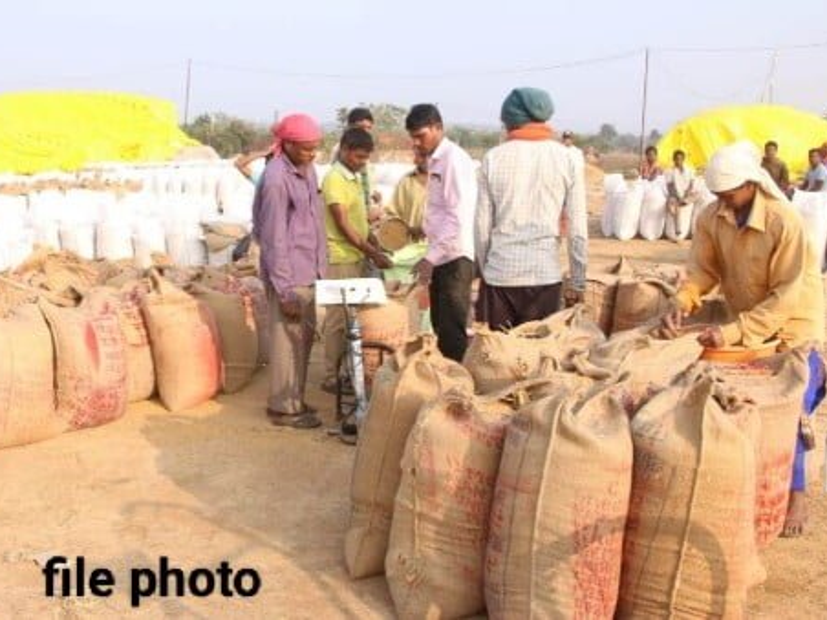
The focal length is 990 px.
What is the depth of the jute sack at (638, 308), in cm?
462.1
